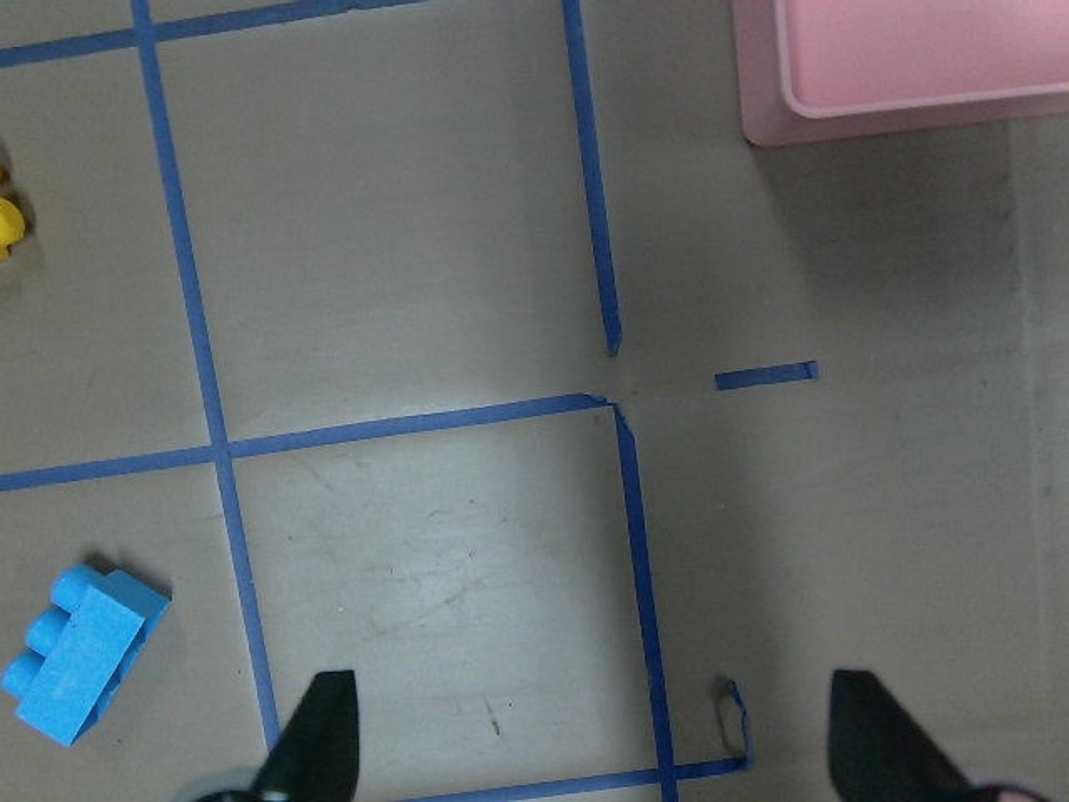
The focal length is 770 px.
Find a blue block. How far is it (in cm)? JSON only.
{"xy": [87, 642], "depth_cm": 44.5}
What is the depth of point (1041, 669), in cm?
47.5
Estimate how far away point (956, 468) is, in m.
0.46
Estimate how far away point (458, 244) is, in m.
0.45
